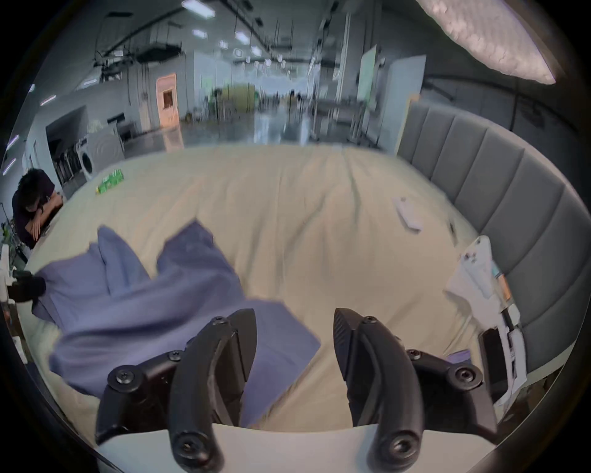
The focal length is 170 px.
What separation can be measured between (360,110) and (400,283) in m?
3.302

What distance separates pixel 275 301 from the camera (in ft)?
0.734

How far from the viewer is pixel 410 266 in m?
0.274

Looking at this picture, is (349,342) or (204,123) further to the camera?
(204,123)

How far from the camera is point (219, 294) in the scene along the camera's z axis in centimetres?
23.0

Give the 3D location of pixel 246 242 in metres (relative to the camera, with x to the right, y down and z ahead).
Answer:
(-0.085, 0.011, 0.294)

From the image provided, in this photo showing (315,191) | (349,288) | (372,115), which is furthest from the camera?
(372,115)

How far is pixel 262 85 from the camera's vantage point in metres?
4.576

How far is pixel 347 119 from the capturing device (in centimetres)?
439.4

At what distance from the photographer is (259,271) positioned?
25.6 cm

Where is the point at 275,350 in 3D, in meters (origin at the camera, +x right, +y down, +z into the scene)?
(-0.023, 0.133, 0.175)

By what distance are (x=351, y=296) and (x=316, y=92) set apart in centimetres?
685.6

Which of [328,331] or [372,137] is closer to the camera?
[328,331]

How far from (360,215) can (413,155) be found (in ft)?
1.943

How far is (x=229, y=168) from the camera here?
52.0cm

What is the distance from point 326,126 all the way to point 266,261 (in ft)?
11.700

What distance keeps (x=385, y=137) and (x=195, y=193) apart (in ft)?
10.400

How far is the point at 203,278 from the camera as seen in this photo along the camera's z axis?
231mm

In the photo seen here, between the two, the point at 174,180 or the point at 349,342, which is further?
the point at 174,180

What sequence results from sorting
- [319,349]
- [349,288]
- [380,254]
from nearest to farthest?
[319,349]
[349,288]
[380,254]

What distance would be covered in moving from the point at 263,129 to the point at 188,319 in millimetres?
4002

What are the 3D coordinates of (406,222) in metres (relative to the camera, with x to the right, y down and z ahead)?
(0.260, -0.032, 0.357)

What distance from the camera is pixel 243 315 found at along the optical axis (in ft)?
0.324
